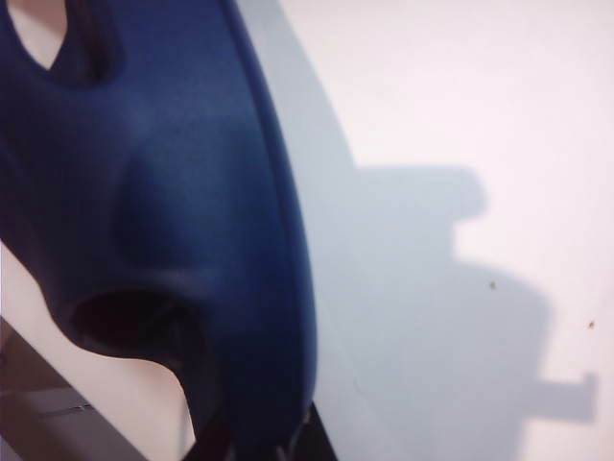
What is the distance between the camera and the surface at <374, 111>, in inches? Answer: About 9 in from the camera.
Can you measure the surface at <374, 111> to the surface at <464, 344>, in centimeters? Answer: I get 12 cm.
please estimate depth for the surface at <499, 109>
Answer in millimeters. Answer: Somewhere near 213 mm.
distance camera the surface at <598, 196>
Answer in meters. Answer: It's 0.20 m away.
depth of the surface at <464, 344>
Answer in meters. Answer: Roughly 0.20 m.
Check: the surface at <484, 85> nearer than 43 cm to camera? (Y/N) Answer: Y
